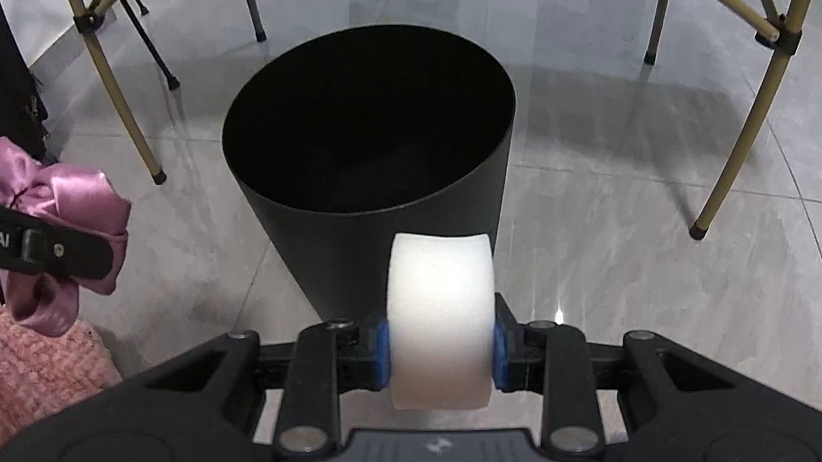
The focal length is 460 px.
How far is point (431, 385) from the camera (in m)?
0.112
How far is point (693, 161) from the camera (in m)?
0.643
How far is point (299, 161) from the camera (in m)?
0.426
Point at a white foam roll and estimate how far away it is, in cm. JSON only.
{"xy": [441, 280], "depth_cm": 11.7}
